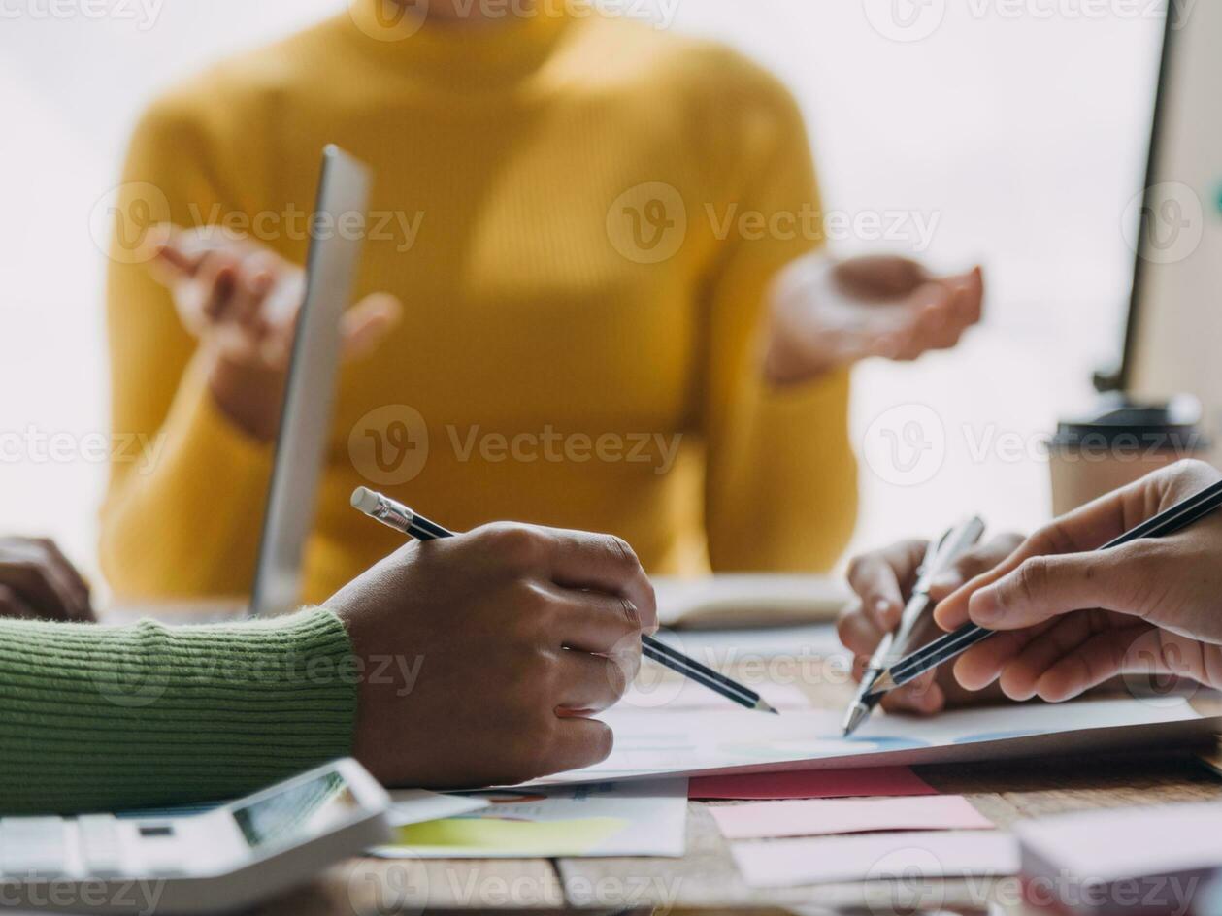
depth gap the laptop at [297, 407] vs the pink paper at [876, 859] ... 27 centimetres
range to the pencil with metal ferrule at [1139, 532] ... 64 centimetres
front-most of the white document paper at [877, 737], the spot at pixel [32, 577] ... the white document paper at [877, 737]
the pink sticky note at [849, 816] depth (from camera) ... 58 centimetres
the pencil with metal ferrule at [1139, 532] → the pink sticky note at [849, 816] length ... 16 centimetres
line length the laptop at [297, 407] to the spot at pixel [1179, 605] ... 41 centimetres
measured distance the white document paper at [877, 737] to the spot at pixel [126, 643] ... 27 centimetres
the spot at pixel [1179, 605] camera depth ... 62 centimetres
